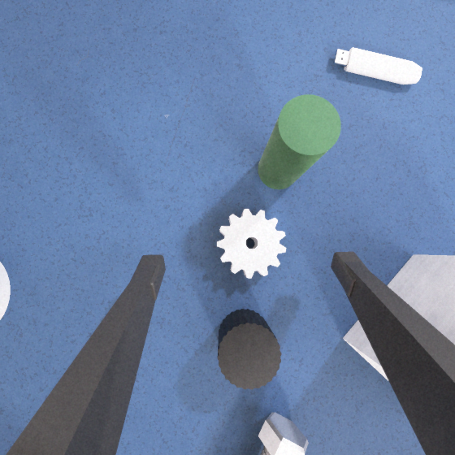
How far left/right, up/down and in/out from the fingertips is the cap? 0.0 in to the left, 1.1 in down and 0.9 in back to reach the cap.
In the wrist view, how should the gripper be shifted to sit in line with the gear? That's 0.3 in to the right and 0.0 in up.
Is my hand nearer to the cylinder or to point x=430, y=145? Looks like the cylinder.
My fingers vs the plug: how far apart, left to right? For the plug: 2.8 in to the right.
Sideways, where's point x=371, y=80 compared to the fingertips? About 2.8 in to the right, I think.
